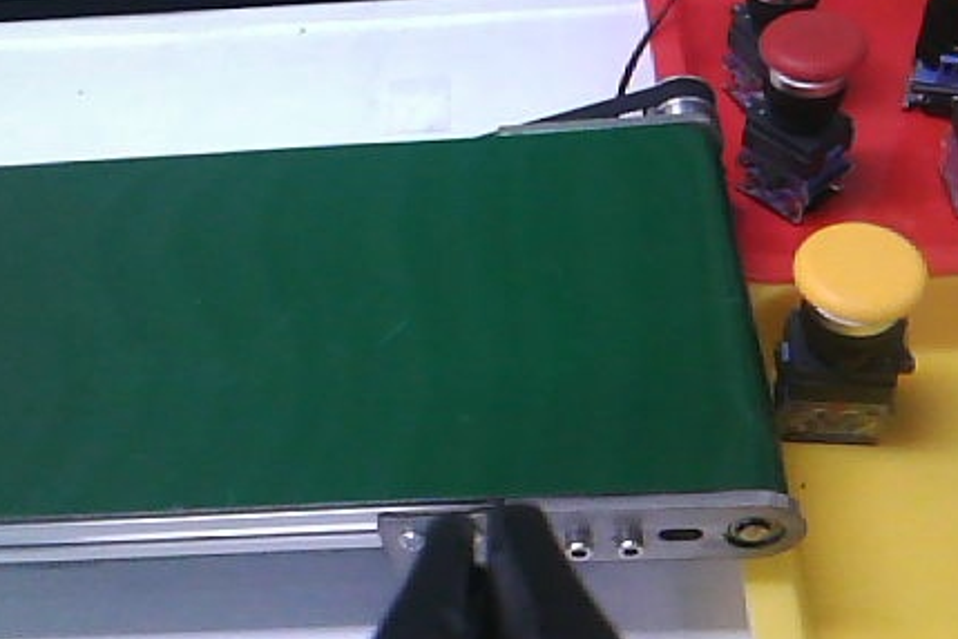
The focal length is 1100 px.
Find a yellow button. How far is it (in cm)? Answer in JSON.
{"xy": [856, 266], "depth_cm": 32.6}
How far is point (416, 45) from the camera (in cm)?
54.6
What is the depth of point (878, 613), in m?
0.334
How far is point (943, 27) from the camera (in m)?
0.446
